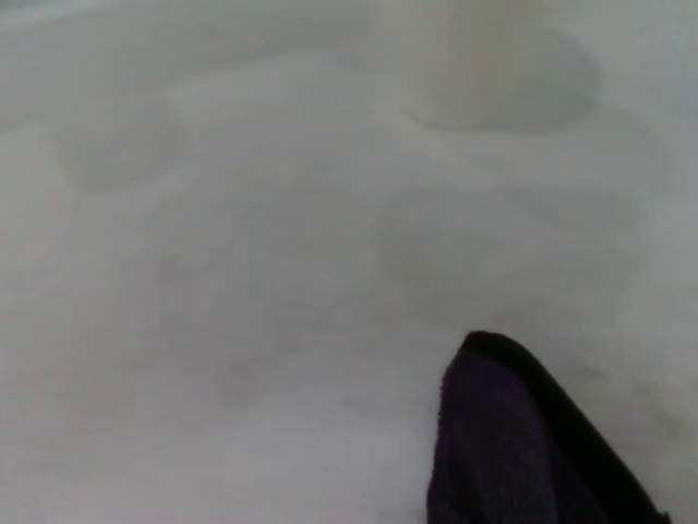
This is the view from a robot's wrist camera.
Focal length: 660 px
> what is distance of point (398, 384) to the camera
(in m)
Depth: 0.220 m.
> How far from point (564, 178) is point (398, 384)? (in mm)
Roughly 113 mm in a straight line.
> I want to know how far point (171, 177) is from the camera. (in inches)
It's roughly 10.6 in from the lens.
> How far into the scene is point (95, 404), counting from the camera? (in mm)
218 mm or so.
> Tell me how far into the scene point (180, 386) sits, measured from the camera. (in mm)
Roughly 221 mm.
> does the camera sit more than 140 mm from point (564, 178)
yes
